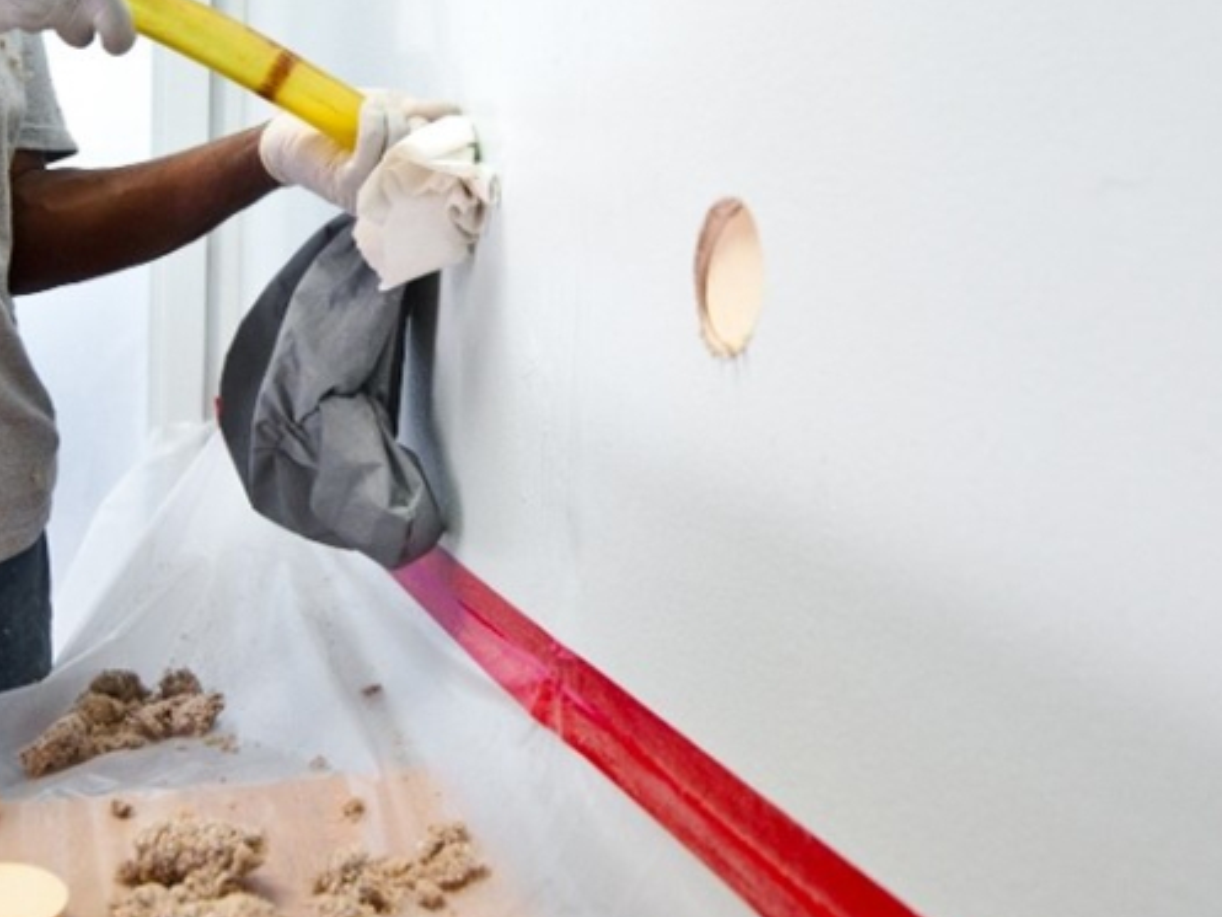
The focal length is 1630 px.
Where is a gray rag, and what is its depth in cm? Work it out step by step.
Position in the image: (328, 404)
Endpoints: (301, 249), (357, 551)
Apparent span = √((357 − 301)² + (551 − 249)²) = 307 px
Actual span ≈ 17.9 cm
Distance from the camera = focal length × actual span ÷ apparent span = 1630 × 17.9 ÷ 307 = 95.0 cm
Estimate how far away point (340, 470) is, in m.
0.927
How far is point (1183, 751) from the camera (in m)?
0.447
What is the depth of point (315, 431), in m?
0.944
